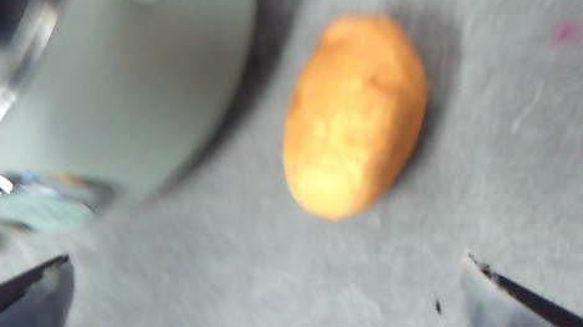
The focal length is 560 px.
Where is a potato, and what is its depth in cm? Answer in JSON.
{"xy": [354, 113], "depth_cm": 23.3}
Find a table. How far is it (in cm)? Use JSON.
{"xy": [567, 151], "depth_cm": 23.9}
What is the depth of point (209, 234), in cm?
32.9
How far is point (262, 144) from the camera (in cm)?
31.8
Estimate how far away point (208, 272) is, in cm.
32.5
